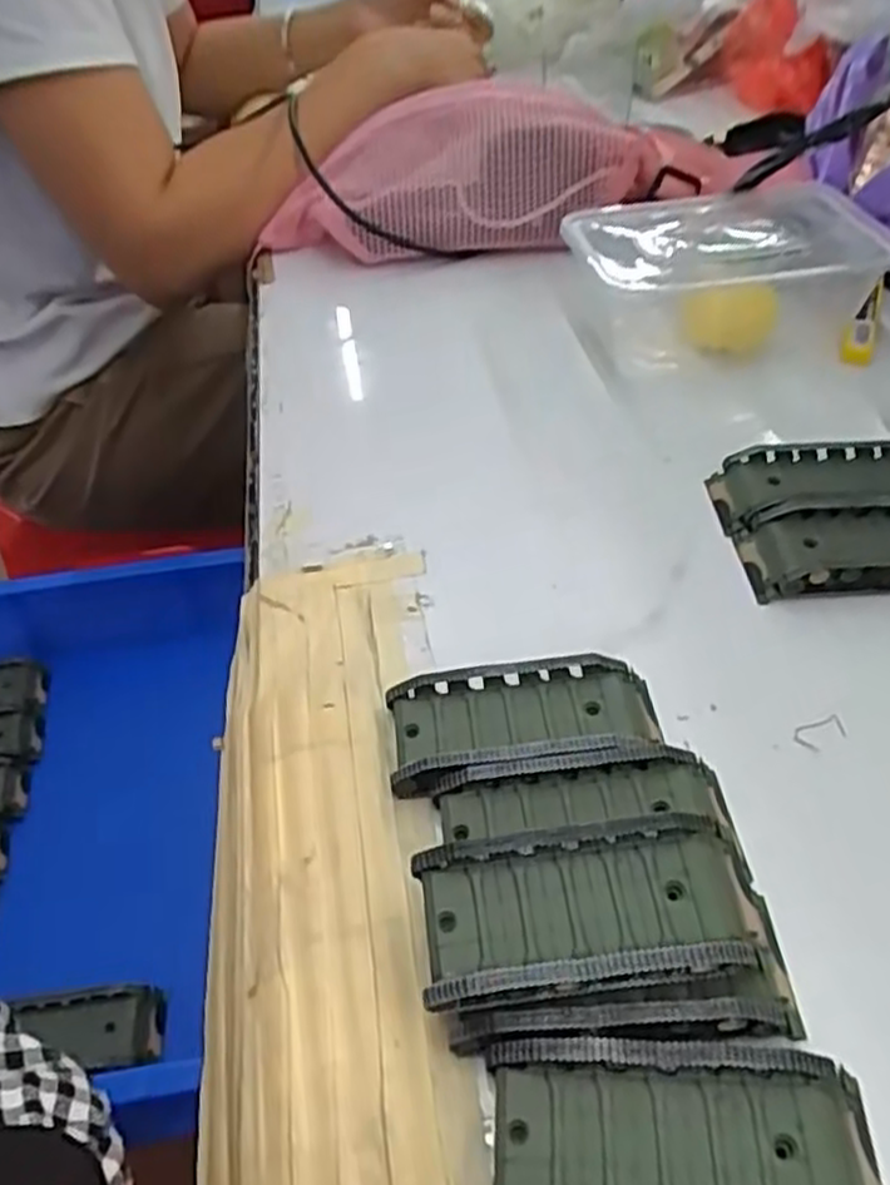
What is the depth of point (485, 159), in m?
0.59
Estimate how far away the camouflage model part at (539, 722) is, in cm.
32.7
